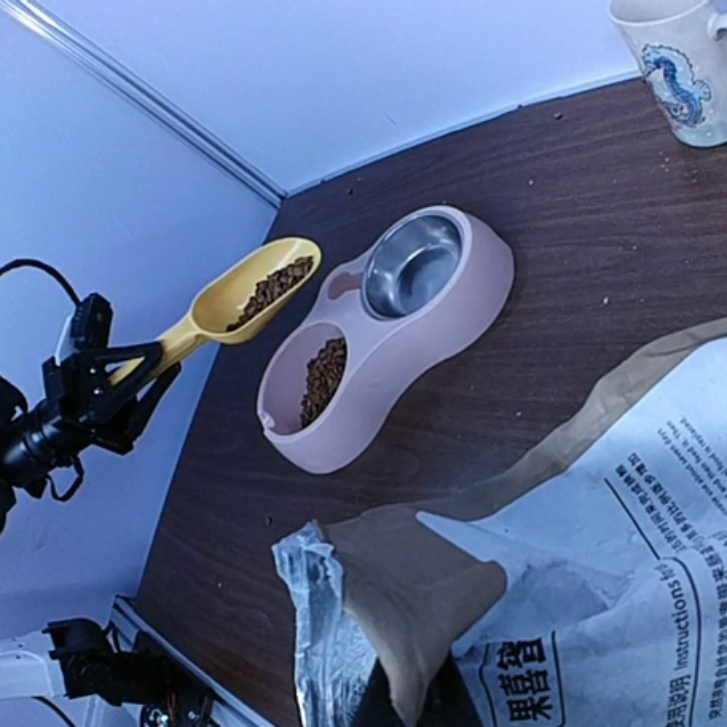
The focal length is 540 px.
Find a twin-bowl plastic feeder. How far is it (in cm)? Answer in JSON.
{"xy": [402, 327], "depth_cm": 46.1}
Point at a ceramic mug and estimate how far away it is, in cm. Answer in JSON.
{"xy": [678, 40], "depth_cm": 30.5}
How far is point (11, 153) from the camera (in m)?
0.580
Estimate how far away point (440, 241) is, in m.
0.522
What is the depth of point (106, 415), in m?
0.388
